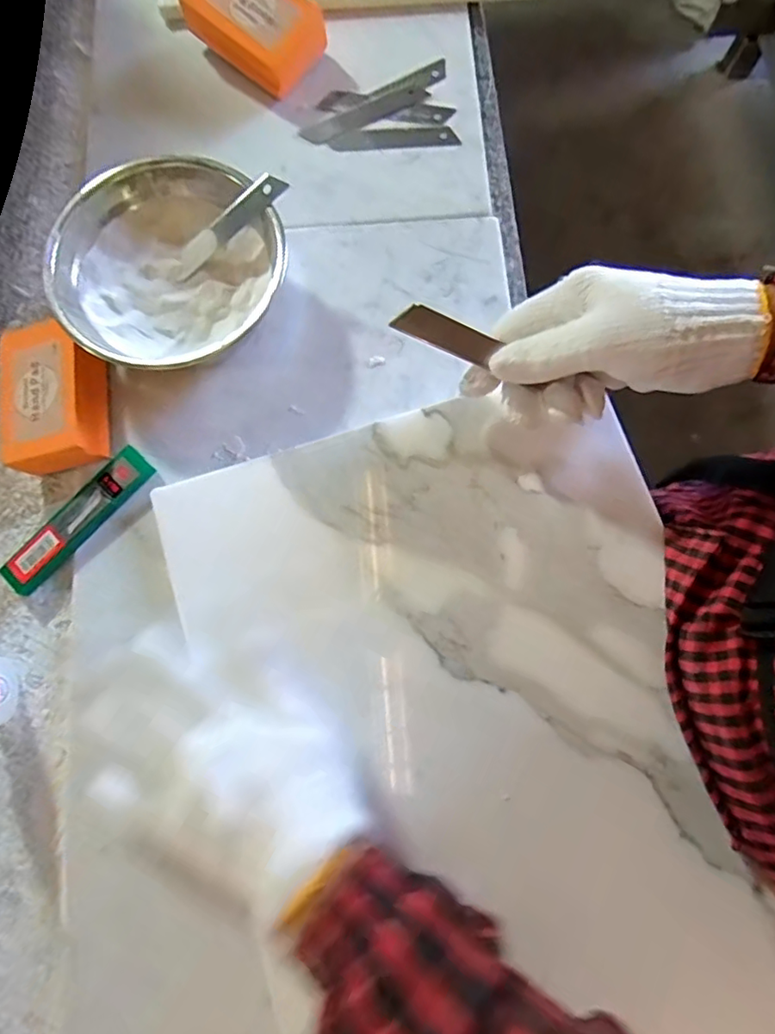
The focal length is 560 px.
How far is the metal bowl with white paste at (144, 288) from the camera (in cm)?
38.1
